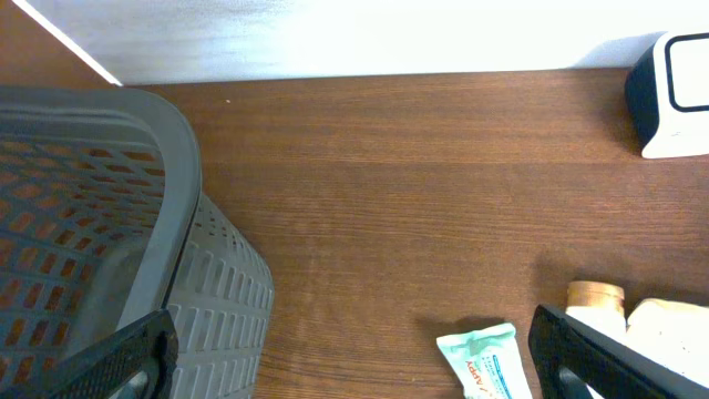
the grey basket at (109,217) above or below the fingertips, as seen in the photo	above
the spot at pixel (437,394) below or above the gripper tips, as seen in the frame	below
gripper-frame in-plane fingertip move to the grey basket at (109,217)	left: 11.6 inches and down: 5.2 inches
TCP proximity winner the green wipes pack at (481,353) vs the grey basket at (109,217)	the green wipes pack
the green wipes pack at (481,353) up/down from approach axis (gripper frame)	down: 8.8 inches
